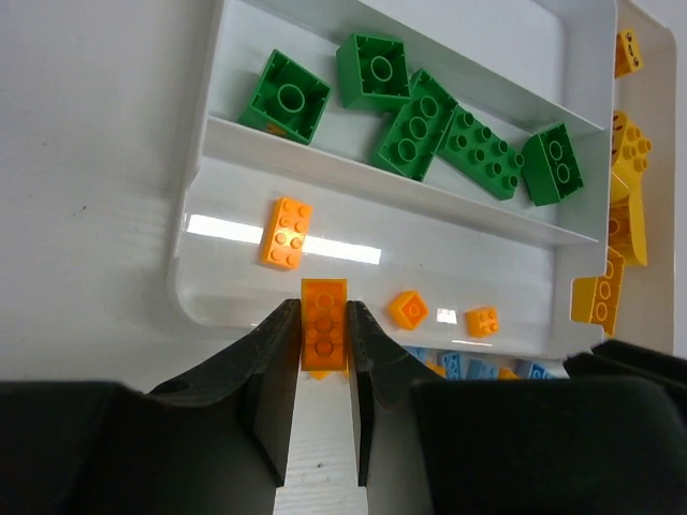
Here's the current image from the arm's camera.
Which image direction, left or right, takes a centred tool away from the small orange brick at <483, 321>?
left
If someone blew on the small orange brick at <483, 321> from the side facing away from the middle of the photo, which way would it drift in the image, right or left?
left
